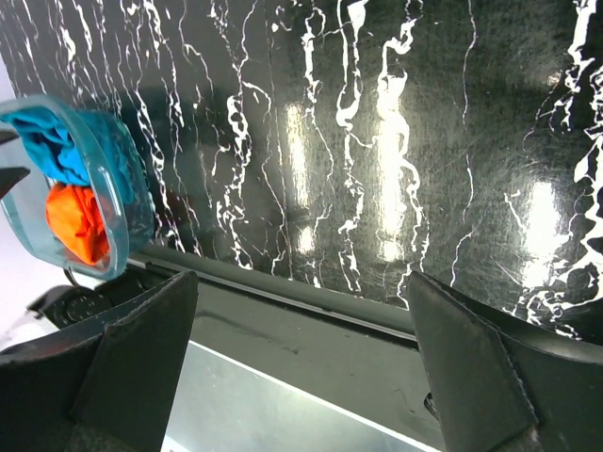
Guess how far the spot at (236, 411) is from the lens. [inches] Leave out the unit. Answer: 24
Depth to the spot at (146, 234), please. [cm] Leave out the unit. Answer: 54
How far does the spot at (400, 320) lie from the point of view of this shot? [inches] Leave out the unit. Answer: 14
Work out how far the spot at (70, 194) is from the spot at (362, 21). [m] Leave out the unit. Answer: 0.47
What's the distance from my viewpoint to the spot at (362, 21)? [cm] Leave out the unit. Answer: 28
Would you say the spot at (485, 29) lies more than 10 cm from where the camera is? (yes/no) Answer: yes
